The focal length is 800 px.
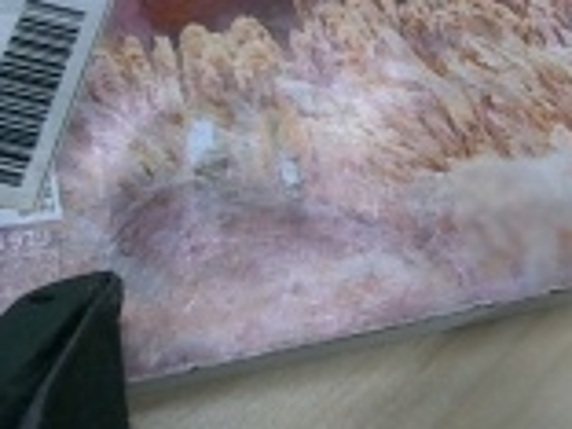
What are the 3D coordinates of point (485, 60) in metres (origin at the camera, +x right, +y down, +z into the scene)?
(0.032, -0.024, 0.125)

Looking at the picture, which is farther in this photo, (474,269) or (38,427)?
(474,269)

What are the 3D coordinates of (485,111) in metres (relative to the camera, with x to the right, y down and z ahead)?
(0.030, -0.015, 0.119)

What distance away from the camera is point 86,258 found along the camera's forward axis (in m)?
0.100

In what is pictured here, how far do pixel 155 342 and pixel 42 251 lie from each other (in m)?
0.018

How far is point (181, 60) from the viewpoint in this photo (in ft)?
0.391

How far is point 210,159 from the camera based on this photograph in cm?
11.0

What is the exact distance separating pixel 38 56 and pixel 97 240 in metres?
0.031

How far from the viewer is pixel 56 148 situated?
4.22 inches

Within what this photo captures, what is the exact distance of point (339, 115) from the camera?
11.7 centimetres

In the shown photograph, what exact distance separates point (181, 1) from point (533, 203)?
0.062 m

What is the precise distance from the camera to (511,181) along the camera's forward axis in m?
0.112

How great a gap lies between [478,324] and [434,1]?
5.4 cm

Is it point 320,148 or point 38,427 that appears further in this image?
point 320,148

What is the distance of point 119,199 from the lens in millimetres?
104

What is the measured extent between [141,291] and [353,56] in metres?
0.051

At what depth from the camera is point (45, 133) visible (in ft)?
0.354

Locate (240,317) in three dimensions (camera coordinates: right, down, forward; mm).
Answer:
(-6, 14, 107)

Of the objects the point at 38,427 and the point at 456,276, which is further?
the point at 456,276

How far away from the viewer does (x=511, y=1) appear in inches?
5.27
